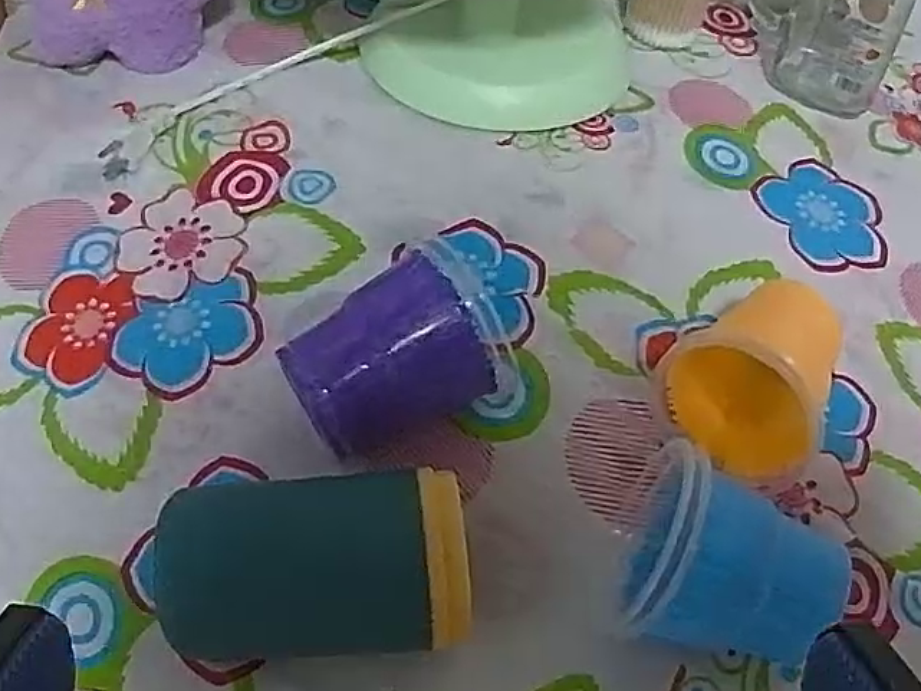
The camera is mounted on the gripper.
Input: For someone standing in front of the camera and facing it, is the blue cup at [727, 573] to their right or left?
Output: left
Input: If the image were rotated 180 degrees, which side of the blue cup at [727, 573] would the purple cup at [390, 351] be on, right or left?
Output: right
